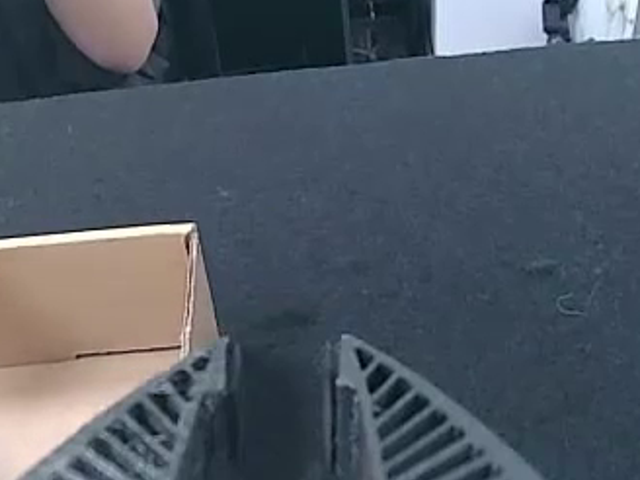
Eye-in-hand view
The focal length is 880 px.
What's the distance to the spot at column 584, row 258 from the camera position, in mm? It's 292 millimetres away.
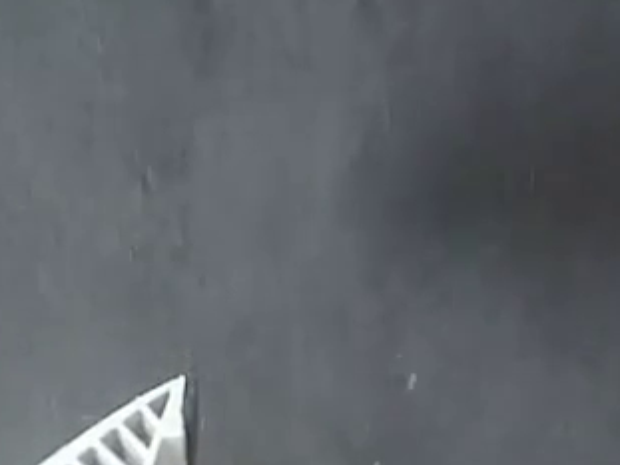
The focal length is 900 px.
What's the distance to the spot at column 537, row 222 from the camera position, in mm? It's 151 millimetres away.
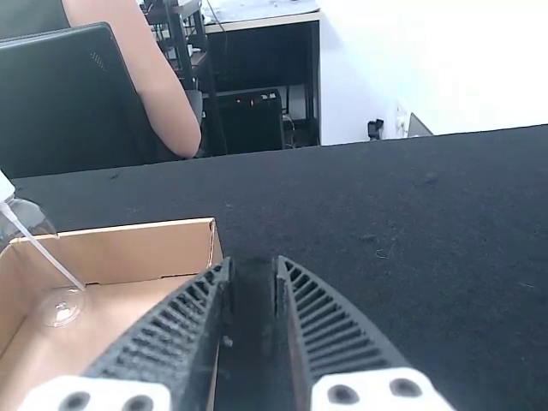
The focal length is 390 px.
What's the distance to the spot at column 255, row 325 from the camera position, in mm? It's 247 millimetres away.
